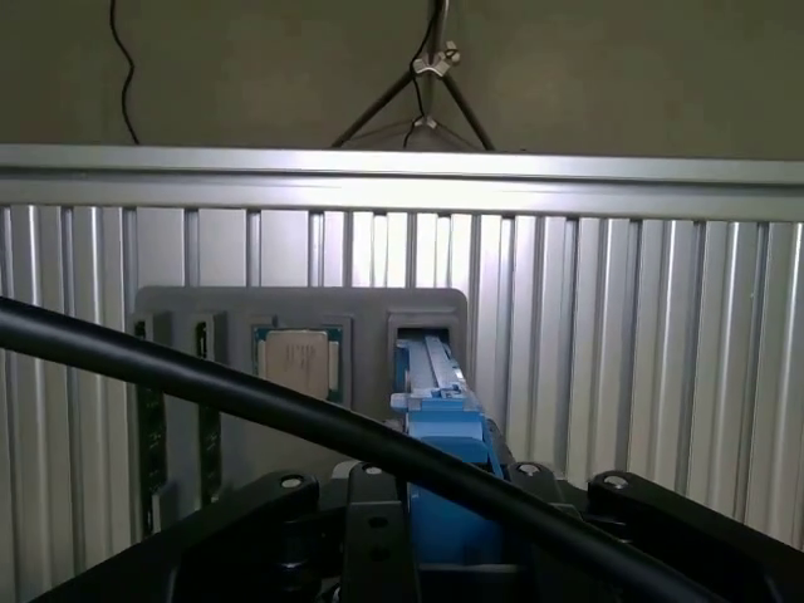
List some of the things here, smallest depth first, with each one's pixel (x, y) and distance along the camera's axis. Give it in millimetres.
- green RAM module: [152, 432], 301 mm
- green RAM module: [210, 451], 303 mm
- metal tripod stand: [437, 62], 730 mm

